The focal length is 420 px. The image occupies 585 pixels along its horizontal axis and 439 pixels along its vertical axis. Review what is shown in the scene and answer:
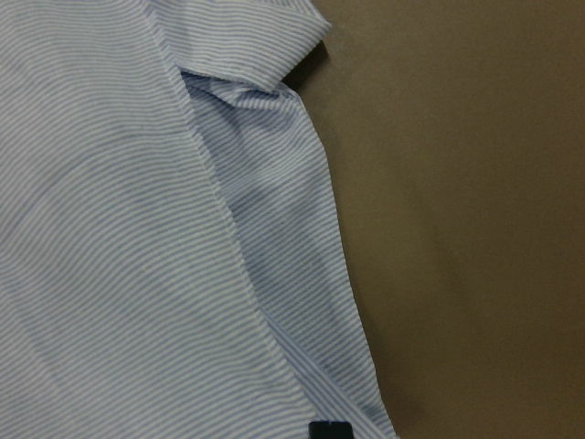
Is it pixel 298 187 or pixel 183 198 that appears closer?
pixel 183 198

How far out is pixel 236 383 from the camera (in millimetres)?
160

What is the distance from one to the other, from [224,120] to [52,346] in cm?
12.8

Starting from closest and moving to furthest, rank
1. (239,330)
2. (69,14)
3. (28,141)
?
(239,330), (28,141), (69,14)

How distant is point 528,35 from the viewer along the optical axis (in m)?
0.217

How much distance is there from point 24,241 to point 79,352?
54mm

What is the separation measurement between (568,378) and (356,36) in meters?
0.193

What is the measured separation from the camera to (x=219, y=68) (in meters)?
0.205

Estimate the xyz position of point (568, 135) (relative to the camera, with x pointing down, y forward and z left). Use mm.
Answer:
(-40, 207, -135)

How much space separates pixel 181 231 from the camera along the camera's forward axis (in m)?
0.176

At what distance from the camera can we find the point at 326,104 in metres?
0.216

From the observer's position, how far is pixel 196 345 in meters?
0.165

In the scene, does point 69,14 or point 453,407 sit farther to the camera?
point 69,14

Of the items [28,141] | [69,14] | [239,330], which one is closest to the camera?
[239,330]

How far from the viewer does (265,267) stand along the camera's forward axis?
20.1 cm

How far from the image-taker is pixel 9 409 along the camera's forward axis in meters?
0.180

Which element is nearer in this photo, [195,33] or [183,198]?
[183,198]

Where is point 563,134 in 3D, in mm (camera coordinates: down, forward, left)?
(-41, 207, -133)

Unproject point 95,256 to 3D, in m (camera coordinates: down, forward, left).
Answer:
(0.016, 0.173, 0.081)

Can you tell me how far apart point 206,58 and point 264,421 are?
16.6 centimetres

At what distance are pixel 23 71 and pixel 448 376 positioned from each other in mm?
243

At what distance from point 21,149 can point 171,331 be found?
105mm

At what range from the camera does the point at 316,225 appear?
205 mm
